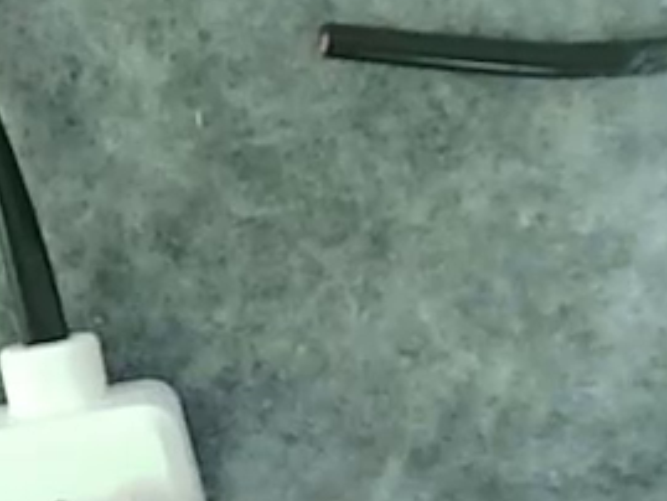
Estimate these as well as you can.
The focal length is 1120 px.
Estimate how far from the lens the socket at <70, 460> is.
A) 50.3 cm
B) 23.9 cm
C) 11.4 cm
C
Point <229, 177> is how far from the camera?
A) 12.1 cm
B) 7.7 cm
A
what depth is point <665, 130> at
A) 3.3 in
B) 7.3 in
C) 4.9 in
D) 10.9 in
C
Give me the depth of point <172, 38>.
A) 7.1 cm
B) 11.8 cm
B
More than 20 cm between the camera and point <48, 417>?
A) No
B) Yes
A
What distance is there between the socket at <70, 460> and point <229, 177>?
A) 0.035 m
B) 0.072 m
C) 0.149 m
A
